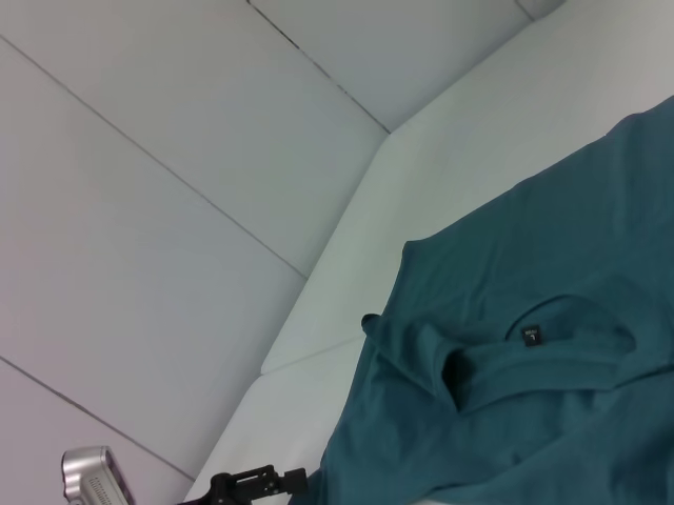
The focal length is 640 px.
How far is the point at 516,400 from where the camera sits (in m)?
0.470

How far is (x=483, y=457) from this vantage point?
456 millimetres

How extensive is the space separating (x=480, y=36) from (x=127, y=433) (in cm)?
86.0

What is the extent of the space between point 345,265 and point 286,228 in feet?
0.642

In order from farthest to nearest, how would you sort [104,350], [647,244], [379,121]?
1. [379,121]
2. [104,350]
3. [647,244]

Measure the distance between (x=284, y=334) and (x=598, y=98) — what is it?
2.015ft

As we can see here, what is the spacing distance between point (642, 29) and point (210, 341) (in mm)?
756

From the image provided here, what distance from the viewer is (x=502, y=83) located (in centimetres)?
97.0

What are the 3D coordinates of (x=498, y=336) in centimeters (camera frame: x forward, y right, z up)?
(54.2, 13.1, -6.9)

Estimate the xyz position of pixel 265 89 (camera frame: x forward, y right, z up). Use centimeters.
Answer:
(121.0, -14.8, 31.2)

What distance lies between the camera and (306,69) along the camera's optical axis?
127.0 cm

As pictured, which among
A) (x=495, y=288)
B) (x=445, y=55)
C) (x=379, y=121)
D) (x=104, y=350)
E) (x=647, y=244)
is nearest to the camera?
(x=647, y=244)

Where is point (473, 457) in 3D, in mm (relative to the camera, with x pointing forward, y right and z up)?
(465, 93, -147)

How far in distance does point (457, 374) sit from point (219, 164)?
715 mm

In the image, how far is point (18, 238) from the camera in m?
0.930

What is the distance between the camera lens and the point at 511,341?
521mm

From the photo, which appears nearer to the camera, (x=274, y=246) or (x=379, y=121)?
(x=274, y=246)

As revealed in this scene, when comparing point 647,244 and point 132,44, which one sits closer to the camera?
point 647,244

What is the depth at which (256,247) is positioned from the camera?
1.134 m

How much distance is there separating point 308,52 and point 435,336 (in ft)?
2.751

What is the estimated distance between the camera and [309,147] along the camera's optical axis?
4.067 ft

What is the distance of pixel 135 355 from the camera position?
0.983 metres

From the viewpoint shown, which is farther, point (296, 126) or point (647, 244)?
point (296, 126)
